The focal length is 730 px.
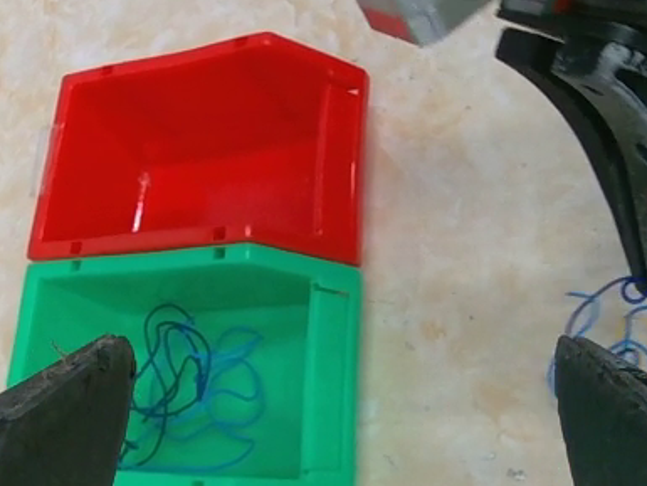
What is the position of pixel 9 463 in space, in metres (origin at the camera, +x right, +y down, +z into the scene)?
(-0.041, 0.029, 0.095)

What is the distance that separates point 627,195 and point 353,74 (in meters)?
0.202

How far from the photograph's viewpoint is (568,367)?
137 mm

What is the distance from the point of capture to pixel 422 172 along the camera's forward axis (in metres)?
0.423

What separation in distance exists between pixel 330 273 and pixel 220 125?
0.140 metres

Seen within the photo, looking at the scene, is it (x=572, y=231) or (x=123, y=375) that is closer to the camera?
(x=123, y=375)

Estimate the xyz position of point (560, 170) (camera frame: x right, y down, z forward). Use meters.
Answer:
(0.129, -0.039, 0.392)

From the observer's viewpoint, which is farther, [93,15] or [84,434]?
[93,15]

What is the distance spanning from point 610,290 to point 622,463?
0.272 meters

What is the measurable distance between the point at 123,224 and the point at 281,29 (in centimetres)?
16.8

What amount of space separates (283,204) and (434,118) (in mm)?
105

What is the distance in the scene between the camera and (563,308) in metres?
0.368

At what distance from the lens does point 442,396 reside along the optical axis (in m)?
0.377

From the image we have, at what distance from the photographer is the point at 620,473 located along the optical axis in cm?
11.0

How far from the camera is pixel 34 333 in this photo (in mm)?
396

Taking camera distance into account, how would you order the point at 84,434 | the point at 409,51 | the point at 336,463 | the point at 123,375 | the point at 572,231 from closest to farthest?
the point at 84,434 → the point at 123,375 → the point at 336,463 → the point at 572,231 → the point at 409,51

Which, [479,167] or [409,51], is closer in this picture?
[479,167]

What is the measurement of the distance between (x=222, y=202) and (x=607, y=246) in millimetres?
233

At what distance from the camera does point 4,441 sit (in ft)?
0.309

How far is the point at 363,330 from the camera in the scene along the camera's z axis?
40.4cm

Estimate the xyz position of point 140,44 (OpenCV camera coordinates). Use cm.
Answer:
(-13.5, -14.6, 54.3)

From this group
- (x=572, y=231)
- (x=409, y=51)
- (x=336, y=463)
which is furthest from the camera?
(x=409, y=51)

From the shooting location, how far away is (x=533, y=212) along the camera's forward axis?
1.280 ft
